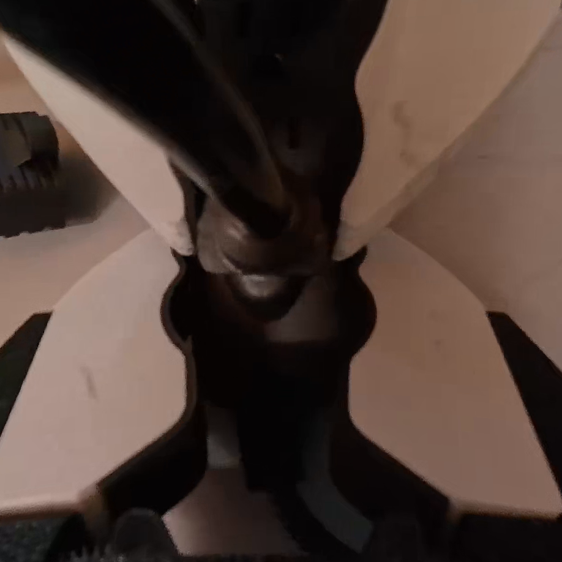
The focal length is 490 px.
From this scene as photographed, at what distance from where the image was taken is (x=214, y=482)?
145mm

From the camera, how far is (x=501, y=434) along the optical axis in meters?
0.071

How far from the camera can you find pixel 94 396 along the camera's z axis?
0.247 feet

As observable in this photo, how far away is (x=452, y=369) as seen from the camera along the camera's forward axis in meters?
0.082

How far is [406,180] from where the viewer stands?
0.077 meters

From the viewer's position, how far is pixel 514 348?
8.5cm

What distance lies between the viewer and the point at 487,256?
14.5cm

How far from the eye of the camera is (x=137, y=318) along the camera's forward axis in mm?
90
